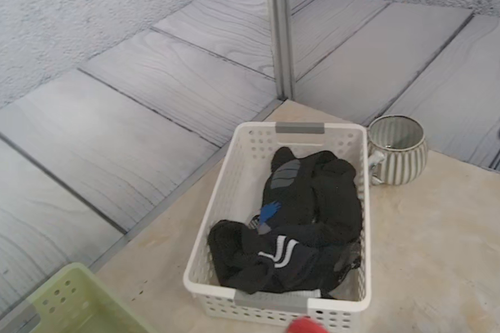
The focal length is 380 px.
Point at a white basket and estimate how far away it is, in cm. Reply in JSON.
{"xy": [256, 138], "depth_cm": 61.6}
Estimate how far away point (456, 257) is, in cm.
49.8
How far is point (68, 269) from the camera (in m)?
0.453
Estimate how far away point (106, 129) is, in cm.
54.6
